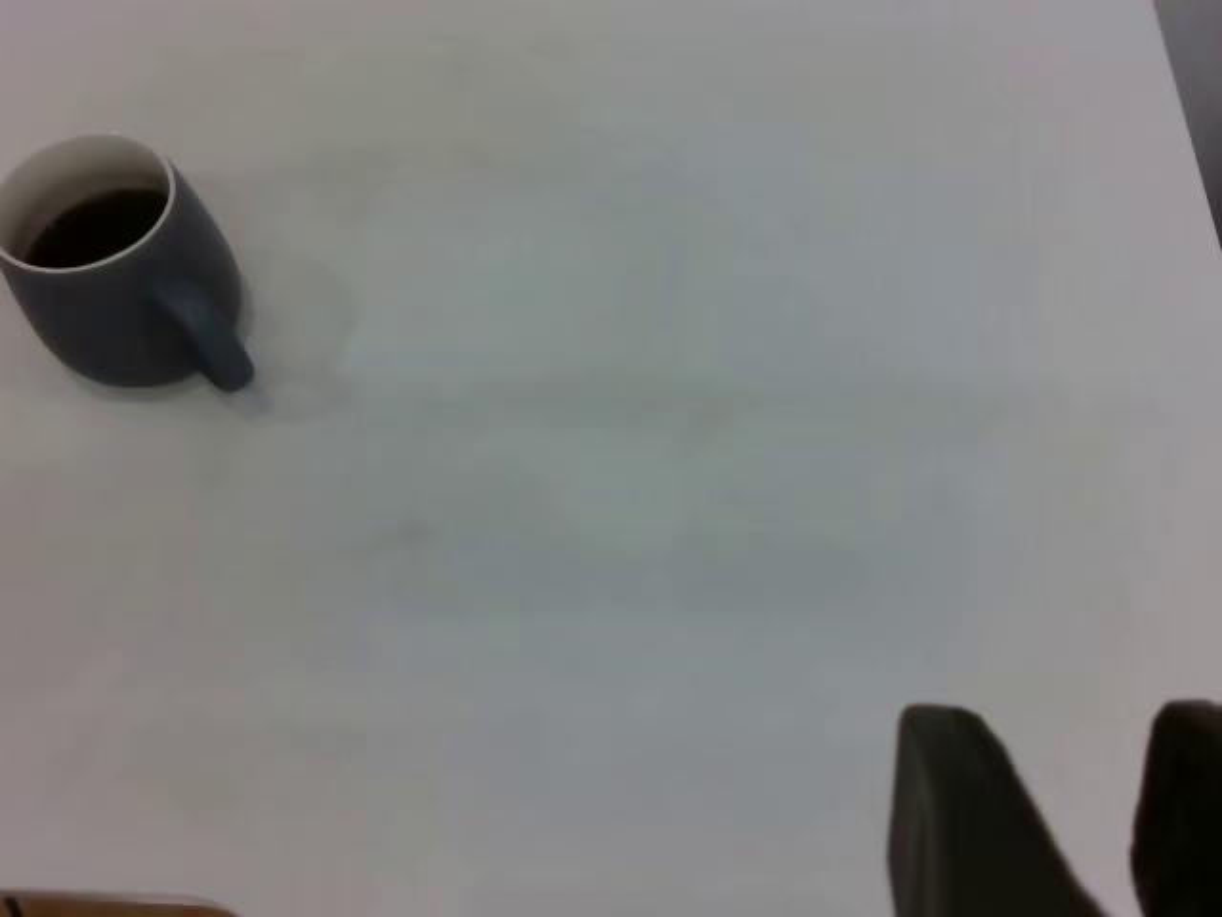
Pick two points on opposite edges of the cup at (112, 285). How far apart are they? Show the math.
Real span ≈ 9.2 cm
Opposite edges: (37, 332), (215, 223)
Apparent span = √((215 - 37)² + (332 - 223)²) = 209 px
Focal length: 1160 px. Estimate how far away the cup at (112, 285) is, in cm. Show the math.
Distance from the camera = focal length × real span / apparent span = 1160 × 9.2 / 209 = 51.1 cm
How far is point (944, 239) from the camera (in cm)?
60.5
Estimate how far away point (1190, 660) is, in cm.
49.3
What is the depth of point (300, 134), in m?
0.639
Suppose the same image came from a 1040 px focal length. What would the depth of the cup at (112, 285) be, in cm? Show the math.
Distance from the camera = focal length × real span / apparent span = 1040 × 9.2 / 209 = 45.8 cm
